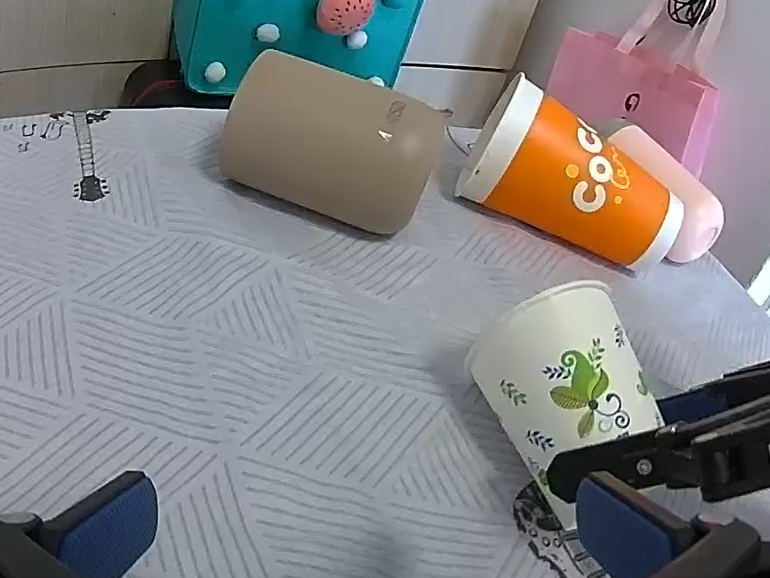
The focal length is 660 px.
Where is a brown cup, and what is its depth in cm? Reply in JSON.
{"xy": [334, 144], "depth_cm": 31.1}
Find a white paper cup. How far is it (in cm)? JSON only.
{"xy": [560, 374], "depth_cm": 22.5}
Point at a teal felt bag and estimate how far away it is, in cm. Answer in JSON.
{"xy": [340, 0], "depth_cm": 70.3}
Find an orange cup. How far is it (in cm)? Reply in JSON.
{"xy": [540, 168], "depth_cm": 36.9}
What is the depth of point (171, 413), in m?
0.238
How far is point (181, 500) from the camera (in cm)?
21.2
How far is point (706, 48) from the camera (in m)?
0.848
